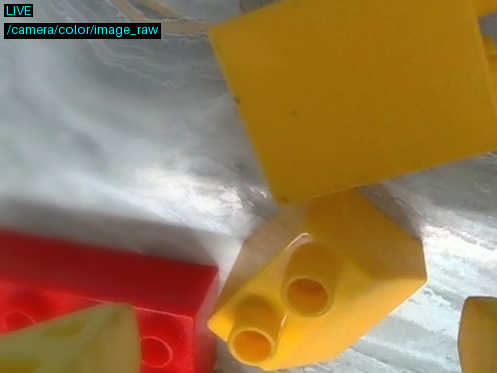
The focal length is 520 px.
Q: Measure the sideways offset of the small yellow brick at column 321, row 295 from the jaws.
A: 0.004 m right.
